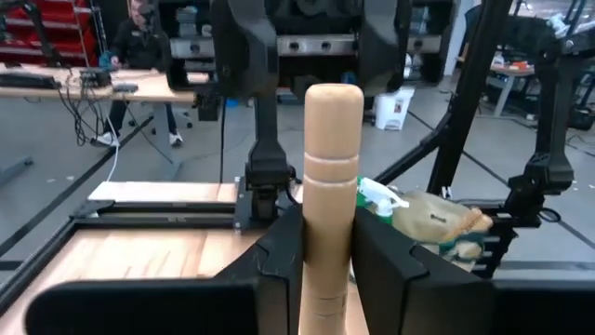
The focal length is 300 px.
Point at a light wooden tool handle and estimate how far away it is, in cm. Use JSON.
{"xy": [333, 99], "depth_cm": 8.1}
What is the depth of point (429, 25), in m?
0.196
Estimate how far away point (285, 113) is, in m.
4.074
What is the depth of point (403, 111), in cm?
370.9
